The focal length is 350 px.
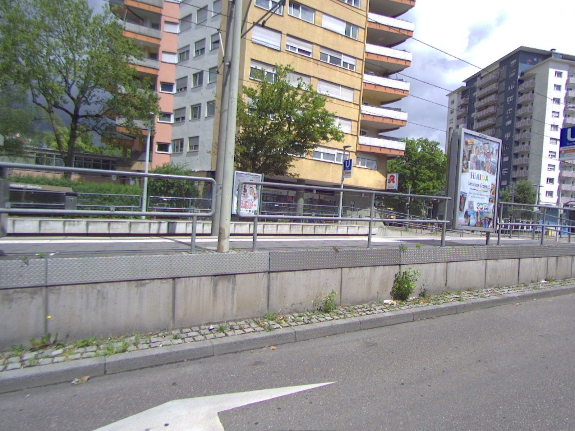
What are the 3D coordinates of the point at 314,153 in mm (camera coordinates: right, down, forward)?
(2445, -5253, 31354)

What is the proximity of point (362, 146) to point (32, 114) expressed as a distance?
28595mm

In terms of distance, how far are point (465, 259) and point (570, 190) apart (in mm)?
90419

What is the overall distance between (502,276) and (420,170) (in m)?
35.1

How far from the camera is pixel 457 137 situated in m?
6.61

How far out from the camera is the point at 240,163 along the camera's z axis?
2804 cm

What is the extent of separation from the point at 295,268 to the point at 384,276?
1695mm

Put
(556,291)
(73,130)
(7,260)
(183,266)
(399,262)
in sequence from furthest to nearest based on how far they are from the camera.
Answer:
(73,130) → (556,291) → (399,262) → (183,266) → (7,260)

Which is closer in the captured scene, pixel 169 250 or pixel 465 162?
pixel 169 250

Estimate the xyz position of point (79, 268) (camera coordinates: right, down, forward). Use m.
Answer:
(-2.12, 0.52, 3.75)

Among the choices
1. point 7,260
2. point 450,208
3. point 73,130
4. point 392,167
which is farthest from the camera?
point 392,167

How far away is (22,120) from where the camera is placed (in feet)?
94.9

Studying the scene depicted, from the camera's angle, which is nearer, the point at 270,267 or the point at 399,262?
the point at 270,267

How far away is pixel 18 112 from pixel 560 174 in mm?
92621

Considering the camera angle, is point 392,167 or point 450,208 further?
point 392,167

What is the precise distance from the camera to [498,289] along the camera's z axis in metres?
6.59

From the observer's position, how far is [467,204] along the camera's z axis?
6.78 meters

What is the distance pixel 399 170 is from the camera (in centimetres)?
3937

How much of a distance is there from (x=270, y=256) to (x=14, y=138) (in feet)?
116

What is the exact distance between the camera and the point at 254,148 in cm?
2597

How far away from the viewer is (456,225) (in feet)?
21.6

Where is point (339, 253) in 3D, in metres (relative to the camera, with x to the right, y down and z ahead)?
(0.78, 0.54, 5.26)

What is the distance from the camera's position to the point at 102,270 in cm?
381
